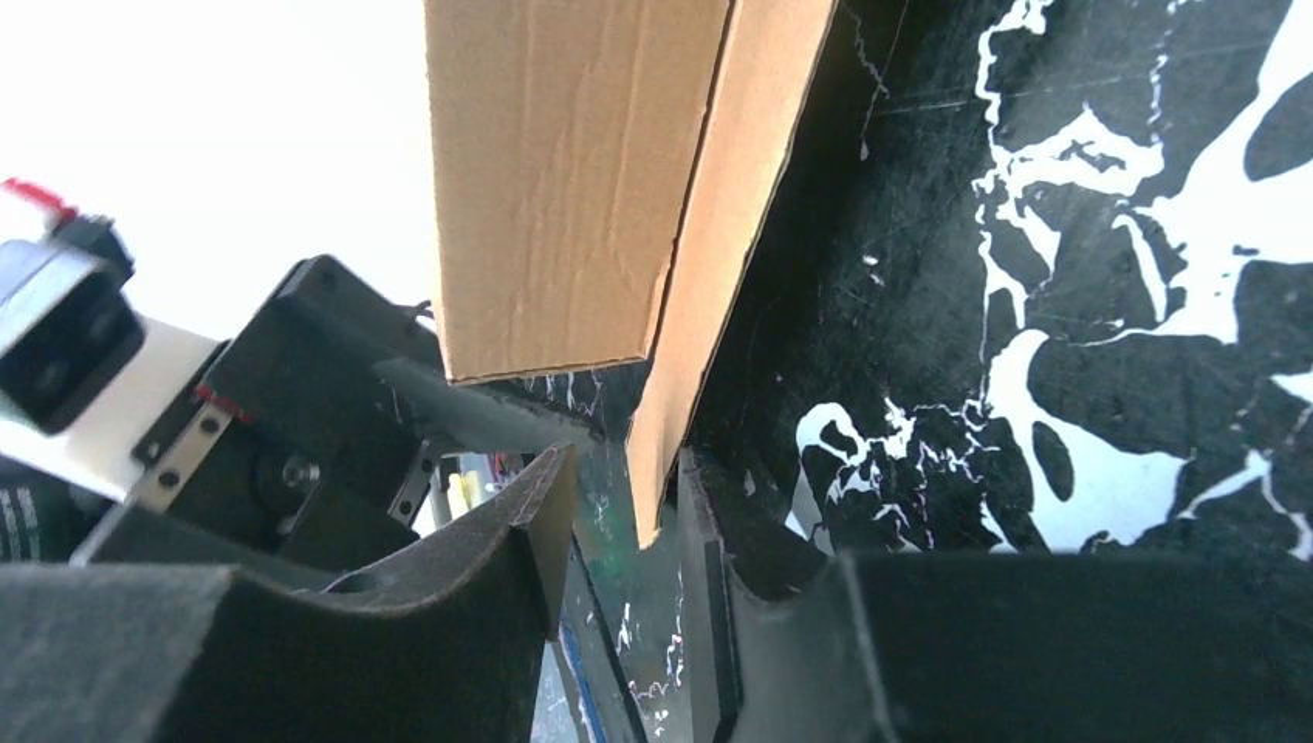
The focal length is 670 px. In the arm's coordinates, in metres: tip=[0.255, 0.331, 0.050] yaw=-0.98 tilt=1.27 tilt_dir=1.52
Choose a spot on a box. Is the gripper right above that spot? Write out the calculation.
Box: at (617, 104)
Where the gripper would land: (749, 438)
Error right in the image ≈ -0.009 m
Error up in the image ≈ 0.075 m
Image right, in the arm's axes = (cos(yaw), sin(yaw)) = (cos(-0.98), sin(-0.98)) = (0.557, -0.830)
Image up, in the arm's axes = (-sin(yaw), cos(yaw)) = (0.830, 0.557)
Move = error right × image right + error up × image up = -0.009 × (0.557, -0.830) + 0.075 × (0.830, 0.557) = (0.057, 0.049) m
Goal = tip + move = (0.255, 0.331) + (0.057, 0.049) = (0.312, 0.380) m
Length of the move = √(0.057² + 0.049²) = 0.075 m
Lined up (within 0.02 m)? 0.075 ≥ 0.02, so no
